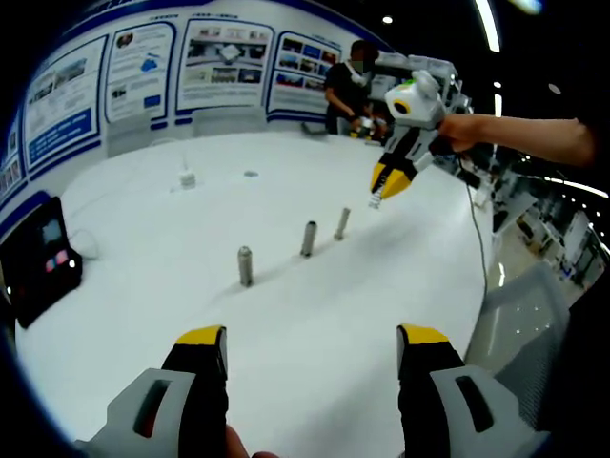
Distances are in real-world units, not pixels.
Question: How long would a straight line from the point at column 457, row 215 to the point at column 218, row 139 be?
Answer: 103.9 cm.

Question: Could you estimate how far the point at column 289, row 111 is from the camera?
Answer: 212.7 cm.

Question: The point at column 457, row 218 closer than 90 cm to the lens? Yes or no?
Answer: Yes.

